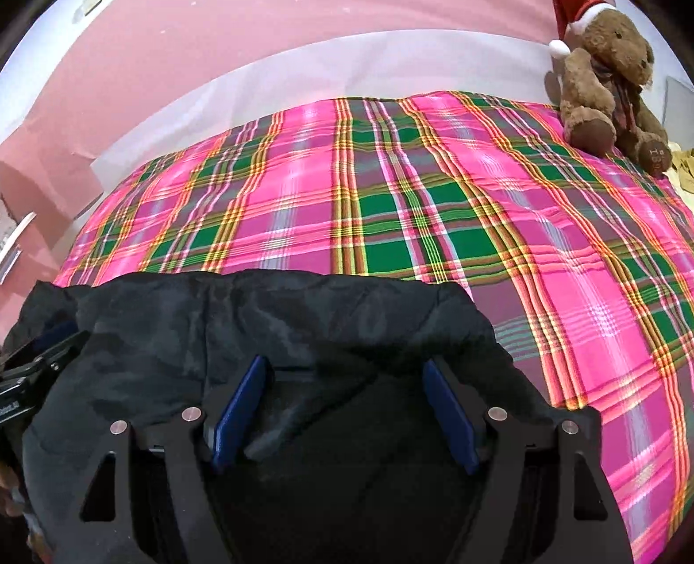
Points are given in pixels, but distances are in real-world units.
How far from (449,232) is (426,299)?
119 millimetres

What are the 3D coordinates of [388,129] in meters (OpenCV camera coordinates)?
(0.070, -0.253, 0.398)

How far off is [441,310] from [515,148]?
368 mm

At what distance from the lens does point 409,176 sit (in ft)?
0.976

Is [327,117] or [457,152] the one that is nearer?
[457,152]

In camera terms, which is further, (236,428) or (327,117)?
(327,117)

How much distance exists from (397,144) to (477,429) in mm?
386

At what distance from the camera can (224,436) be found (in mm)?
66

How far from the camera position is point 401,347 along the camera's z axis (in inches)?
4.77

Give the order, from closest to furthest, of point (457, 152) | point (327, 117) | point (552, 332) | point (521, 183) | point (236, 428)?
point (236, 428) → point (552, 332) → point (521, 183) → point (457, 152) → point (327, 117)

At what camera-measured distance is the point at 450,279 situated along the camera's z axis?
0.643 feet

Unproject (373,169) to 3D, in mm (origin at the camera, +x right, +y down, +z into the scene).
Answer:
(33, -141, 322)

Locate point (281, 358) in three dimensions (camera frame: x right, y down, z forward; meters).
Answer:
(-0.031, 0.036, 0.121)

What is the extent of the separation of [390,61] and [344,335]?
60.8 centimetres

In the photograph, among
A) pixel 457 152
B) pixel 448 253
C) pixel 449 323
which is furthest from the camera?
pixel 457 152

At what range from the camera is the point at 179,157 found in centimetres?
52.6

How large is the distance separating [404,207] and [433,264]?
80mm

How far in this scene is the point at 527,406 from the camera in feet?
0.302

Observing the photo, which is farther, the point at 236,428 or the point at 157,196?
the point at 157,196

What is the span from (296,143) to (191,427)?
1.448 ft

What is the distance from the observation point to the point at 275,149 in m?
0.407

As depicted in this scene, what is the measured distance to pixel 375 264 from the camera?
22.2cm

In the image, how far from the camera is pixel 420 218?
24.8 centimetres
